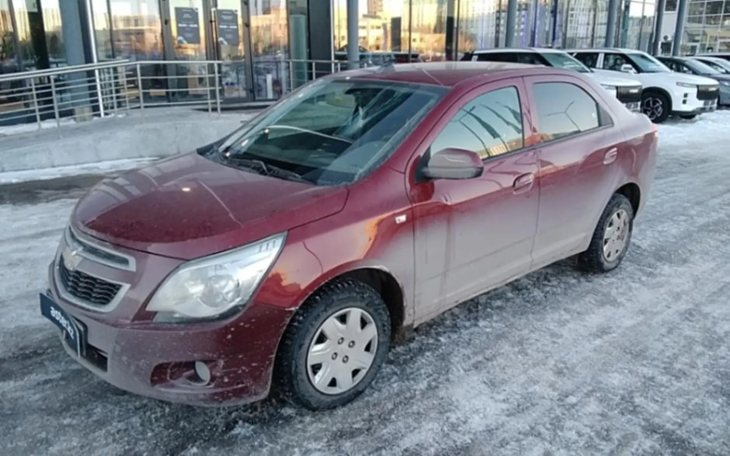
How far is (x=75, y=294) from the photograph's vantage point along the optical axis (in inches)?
108

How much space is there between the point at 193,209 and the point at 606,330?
2.68 meters

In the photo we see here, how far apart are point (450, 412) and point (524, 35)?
22.3 metres

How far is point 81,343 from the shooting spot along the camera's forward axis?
2.70 m

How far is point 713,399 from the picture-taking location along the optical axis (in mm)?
3105

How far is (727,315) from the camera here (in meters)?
4.06

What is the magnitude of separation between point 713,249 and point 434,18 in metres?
14.9

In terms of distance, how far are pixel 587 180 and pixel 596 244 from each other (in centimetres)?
61

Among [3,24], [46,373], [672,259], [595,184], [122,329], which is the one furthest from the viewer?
[3,24]

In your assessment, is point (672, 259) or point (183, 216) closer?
point (183, 216)

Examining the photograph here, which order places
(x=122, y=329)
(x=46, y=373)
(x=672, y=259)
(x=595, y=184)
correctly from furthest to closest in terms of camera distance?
(x=672, y=259)
(x=595, y=184)
(x=46, y=373)
(x=122, y=329)

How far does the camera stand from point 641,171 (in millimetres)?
4809

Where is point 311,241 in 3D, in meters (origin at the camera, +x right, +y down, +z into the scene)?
(-0.24, 0.06, 2.71)

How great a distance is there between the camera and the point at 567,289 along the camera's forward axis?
4.51 metres

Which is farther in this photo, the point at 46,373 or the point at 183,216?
the point at 46,373

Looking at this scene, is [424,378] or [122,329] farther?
[424,378]

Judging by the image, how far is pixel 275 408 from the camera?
118 inches

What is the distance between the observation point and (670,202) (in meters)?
7.07

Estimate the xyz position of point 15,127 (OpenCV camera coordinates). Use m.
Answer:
(-5.84, -1.68, 10.04)

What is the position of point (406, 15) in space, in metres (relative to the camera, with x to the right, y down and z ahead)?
(1.21, -6.25, 17.66)

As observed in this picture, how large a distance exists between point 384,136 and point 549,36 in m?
23.2

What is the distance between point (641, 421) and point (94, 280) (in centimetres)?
265

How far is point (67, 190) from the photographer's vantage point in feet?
23.7
